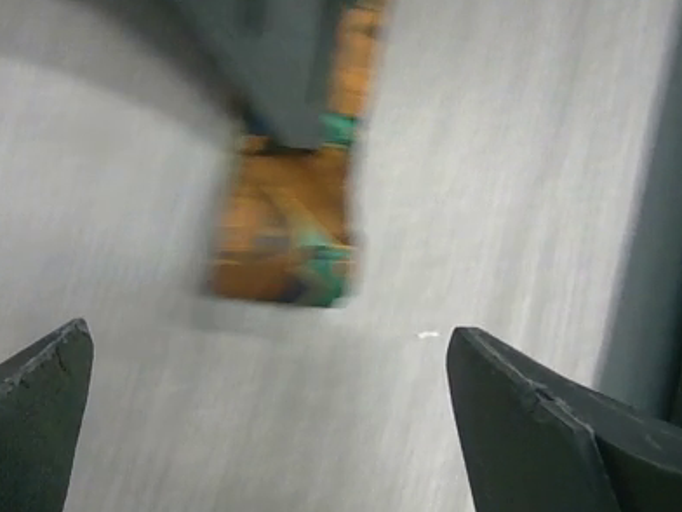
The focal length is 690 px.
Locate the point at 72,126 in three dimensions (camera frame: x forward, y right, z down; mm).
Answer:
(195, -79, -38)

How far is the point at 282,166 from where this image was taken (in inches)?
7.42

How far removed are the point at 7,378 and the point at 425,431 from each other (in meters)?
0.13

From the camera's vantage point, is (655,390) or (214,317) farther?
(655,390)

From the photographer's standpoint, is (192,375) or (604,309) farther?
(604,309)

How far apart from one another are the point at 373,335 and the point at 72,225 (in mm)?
94

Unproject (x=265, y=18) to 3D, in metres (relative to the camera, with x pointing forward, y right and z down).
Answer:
(0.173, -0.019, -0.060)

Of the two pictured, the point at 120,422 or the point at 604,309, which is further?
the point at 604,309

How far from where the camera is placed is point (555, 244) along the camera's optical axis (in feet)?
0.73

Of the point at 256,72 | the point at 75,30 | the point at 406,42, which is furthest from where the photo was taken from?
the point at 406,42

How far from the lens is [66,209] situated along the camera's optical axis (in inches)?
7.54

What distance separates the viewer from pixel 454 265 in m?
0.21

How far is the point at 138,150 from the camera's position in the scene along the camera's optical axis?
0.20 meters

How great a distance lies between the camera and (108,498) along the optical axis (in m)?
0.18

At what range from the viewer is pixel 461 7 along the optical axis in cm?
22.7

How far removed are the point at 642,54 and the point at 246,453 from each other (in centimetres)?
18.7

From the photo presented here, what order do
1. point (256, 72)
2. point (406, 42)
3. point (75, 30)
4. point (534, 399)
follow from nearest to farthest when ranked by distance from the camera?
point (534, 399) < point (256, 72) < point (75, 30) < point (406, 42)

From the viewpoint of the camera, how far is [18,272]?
186mm

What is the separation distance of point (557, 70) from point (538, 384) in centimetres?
15.2

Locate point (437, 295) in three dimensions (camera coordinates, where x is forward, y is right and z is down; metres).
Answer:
(0.212, 0.029, 0.012)

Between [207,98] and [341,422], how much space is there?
0.10 m

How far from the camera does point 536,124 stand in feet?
0.75
